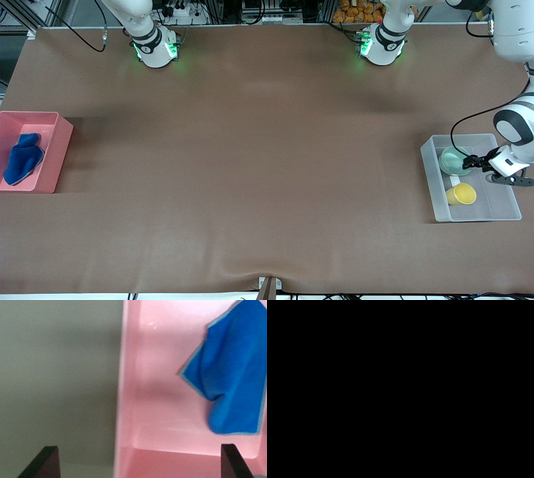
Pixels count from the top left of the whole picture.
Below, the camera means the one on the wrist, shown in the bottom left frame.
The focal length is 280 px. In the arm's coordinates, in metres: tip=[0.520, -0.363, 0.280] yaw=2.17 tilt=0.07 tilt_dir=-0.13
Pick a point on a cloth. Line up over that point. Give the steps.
Cloth: at (236, 365)
Where the gripper would land: (159, 355)
Error right in the picture: about 0.109 m
Error up in the picture: about -0.002 m
Picture right, in the arm's axes = (cos(yaw), sin(yaw)) = (cos(2.17), sin(2.17)) = (-0.564, 0.826)
Picture up, in the arm's axes = (-sin(yaw), cos(yaw)) = (-0.826, -0.564)
Move = error right * picture right + error up * picture up = 0.109 * (-0.564, 0.826) + (-0.002) * (-0.826, -0.564) = (-0.060, 0.091) m
Target = tip + move = (0.520, -0.363) + (-0.060, 0.091) = (0.460, -0.272) m
Distance to move = sqrt((-0.060)^2 + 0.091^2) = 0.109 m
Already lined up (within 0.02 m)? 0.109 >= 0.02, so no
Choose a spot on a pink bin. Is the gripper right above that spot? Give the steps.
Pink bin: at (124, 390)
Where the gripper would land: (159, 355)
Error right in the picture: about -0.045 m
Error up in the picture: about -0.031 m
Picture right, in the arm's axes = (cos(yaw), sin(yaw)) = (cos(2.17), sin(2.17)) = (-0.564, 0.826)
Picture up, in the arm's axes = (-sin(yaw), cos(yaw)) = (-0.826, -0.564)
Move = error right * picture right + error up * picture up = -0.045 * (-0.564, 0.826) + (-0.031) * (-0.826, -0.564) = (0.051, -0.020) m
Target = tip + move = (0.520, -0.363) + (0.051, -0.020) = (0.571, -0.383) m
Distance to move = sqrt(0.051^2 + (-0.020)^2) = 0.055 m
Lined up (within 0.02 m)? 0.055 >= 0.02, so no
